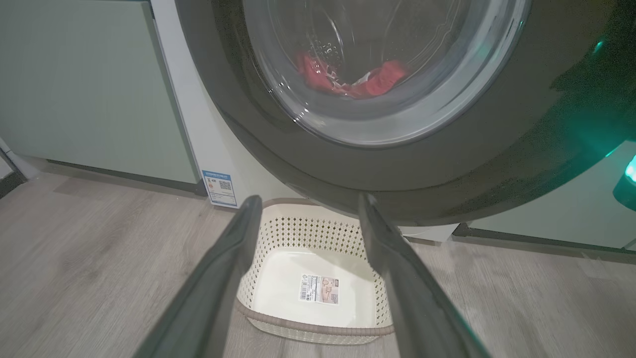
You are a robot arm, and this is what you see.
Give me the range from the camera to the clothes seen at [377, 82]. Report lengths in inches. Use a full sentence.

The picture puts the clothes seen at [377, 82] at a depth of 17.2 inches.

How much distance separates the camera from the washing machine door seen at [298, 153]? Report lengths in inches. Use a full sentence.

The estimated depth of the washing machine door seen at [298, 153] from the camera is 17.4 inches.

What's the straight distance from the surface at [287, 151] over to the surface at [425, 97]? Report lengths in inches. Use a full sentence.

A string stretched from the surface at [287, 151] to the surface at [425, 97] would measure 9.8 inches.

please estimate depth for the dark plinth seen at [124, 175]
Report lengths in inches. Use a full sentence.

In this image, the depth of the dark plinth seen at [124, 175] is roughly 27.0 inches.

Taking depth into account, what's the distance between the dark plinth seen at [124, 175] and the washing machine door seen at [298, 153]? Report lengths in inches. Use a full sentence.

The real-world distance between the dark plinth seen at [124, 175] and the washing machine door seen at [298, 153] is approximately 22.7 inches.

distance the surface at [101, 197] and the clothes seen at [377, 82]
Report lengths in inches. Use a full sentence.

Taking depth into account, the surface at [101, 197] and the clothes seen at [377, 82] are 32.4 inches apart.

Answer this for the image: the surface at [287, 151] closer to the camera than the surface at [240, 174]?

Yes.

How far back from the lens is the surface at [60, 98]? Report lengths in inches. Use a full sentence.

From the viewpoint of this photo, the surface at [60, 98] is 19.9 inches away.

